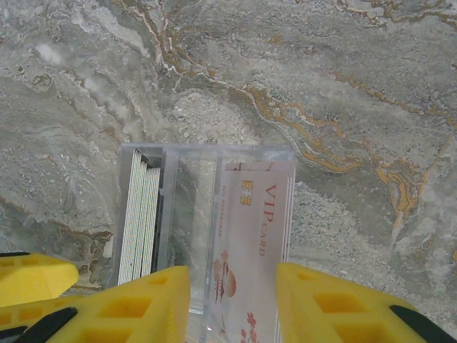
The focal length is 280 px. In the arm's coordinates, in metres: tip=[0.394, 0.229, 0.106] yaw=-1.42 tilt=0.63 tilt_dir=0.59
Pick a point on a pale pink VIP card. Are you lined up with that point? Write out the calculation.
Pale pink VIP card: pixel (253, 236)
Spot straight below the gripper: (248, 263)
Offset right in the picture ≈ 0.002 m
Offset up in the picture ≈ 0.012 m
Picture right, in the arm's axes = (cos(yaw), sin(yaw)) = (cos(-1.42), sin(-1.42)) = (0.150, -0.989)
Picture up, in the arm's axes = (-sin(yaw), cos(yaw)) = (0.989, 0.150)
Move = offset right × picture right + offset up × picture up = 0.002 × (0.150, -0.989) + 0.012 × (0.989, 0.150) = (0.012, 0.000) m
New position = tip + move = (0.394, 0.229) + (0.012, 0.000) = (0.406, 0.229) m
Length of the move = √(0.012² + 0.000²) = 0.012 m
Lined up (within 0.02 m)? 0.012 < 0.02, so yes
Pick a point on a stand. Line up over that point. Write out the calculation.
Stand: pixel (193, 214)
Spot straight below the gripper: (248, 263)
Offset right in the picture ≈ -0.055 m
Offset up in the picture ≈ 0.018 m
Picture right, in the arm's axes = (cos(yaw), sin(yaw)) = (cos(-1.42), sin(-1.42)) = (0.150, -0.989)
Picture up, in the arm's axes = (-sin(yaw), cos(yaw)) = (0.989, 0.150)
Move = offset right × picture right + offset up × picture up = -0.055 × (0.150, -0.989) + 0.018 × (0.989, 0.150) = (0.010, 0.057) m
New position = tip + move = (0.394, 0.229) + (0.010, 0.057) = (0.404, 0.286) m
Length of the move = √(0.010² + 0.057²) = 0.058 m
Lined up before moving (within 0.02 m)? 0.058 ≥ 0.02, so no
